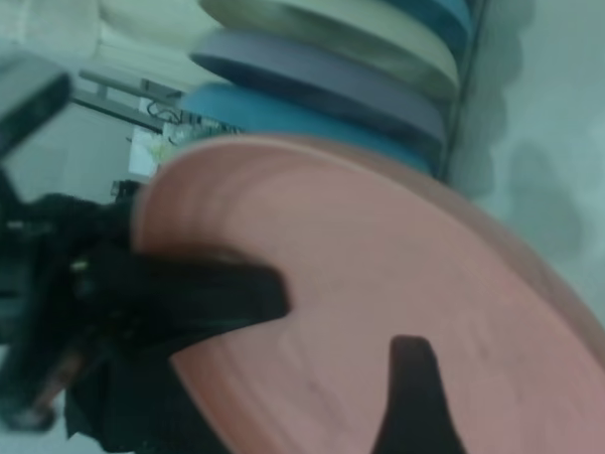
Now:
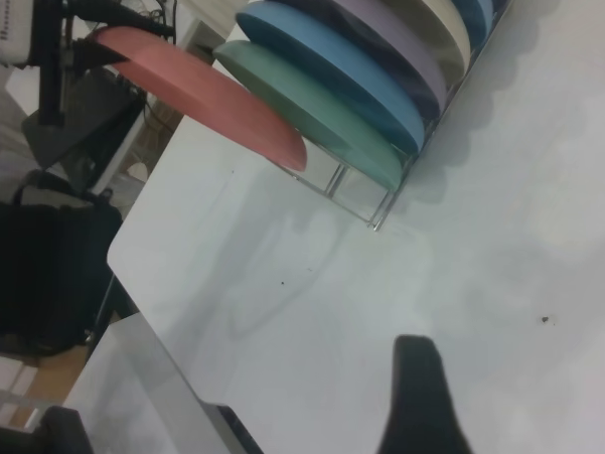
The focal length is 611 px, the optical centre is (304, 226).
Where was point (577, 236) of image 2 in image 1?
out of view
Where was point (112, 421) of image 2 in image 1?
out of view
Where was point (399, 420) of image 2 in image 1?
on the gripper
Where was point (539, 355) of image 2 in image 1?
out of view
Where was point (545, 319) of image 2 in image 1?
out of view
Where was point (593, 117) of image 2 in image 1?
out of view
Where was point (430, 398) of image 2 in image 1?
on the gripper
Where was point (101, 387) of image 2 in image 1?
out of view
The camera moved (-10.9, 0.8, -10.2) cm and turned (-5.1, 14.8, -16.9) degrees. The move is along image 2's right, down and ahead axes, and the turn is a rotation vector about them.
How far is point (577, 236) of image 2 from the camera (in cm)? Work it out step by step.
In image 1: out of view, so can't triangulate
Depth ≈ 43.7 cm
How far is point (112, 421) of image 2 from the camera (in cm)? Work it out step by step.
In image 1: out of view, so can't triangulate
Depth ≈ 142.5 cm
